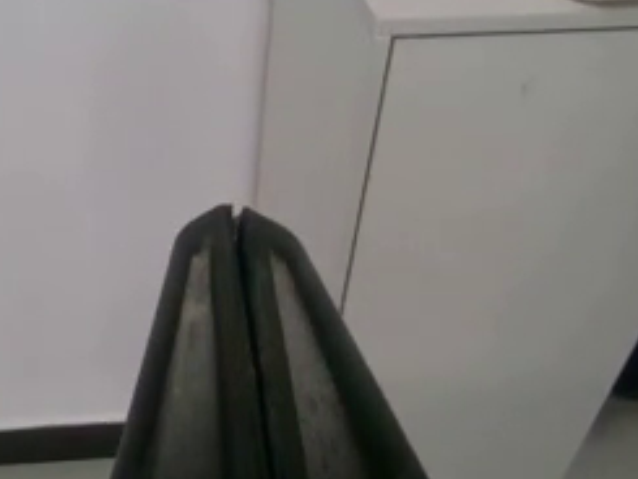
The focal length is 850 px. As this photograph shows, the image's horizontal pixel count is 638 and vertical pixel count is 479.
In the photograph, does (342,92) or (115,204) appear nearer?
(342,92)

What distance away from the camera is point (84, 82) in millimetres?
658

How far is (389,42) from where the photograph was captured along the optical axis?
41.3cm

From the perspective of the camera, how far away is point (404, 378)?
59.1cm

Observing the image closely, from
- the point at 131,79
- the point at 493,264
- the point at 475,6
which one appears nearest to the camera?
the point at 475,6

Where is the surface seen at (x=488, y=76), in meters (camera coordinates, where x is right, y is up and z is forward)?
(0.080, 0.080, 0.442)

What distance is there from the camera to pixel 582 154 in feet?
1.621

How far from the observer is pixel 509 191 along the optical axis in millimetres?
496

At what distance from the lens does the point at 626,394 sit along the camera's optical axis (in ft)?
2.485

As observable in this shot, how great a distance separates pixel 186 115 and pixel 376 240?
0.889ft

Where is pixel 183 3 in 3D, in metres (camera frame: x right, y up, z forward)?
(-0.104, 0.178, 0.639)

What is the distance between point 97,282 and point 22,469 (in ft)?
0.923

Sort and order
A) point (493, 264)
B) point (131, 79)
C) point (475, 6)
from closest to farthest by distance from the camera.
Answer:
point (475, 6), point (493, 264), point (131, 79)

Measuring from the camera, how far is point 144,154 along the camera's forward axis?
0.711 m

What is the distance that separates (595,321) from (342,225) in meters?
0.209

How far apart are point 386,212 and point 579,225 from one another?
12.4cm

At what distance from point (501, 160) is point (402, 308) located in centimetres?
11.3

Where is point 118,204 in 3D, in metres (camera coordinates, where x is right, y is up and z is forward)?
(-0.178, 0.032, 0.735)

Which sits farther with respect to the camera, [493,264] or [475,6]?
[493,264]

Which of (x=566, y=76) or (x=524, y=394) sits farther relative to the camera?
(x=524, y=394)

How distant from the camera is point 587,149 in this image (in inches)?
19.38

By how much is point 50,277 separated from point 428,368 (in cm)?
37.3

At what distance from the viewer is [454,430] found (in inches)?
25.69
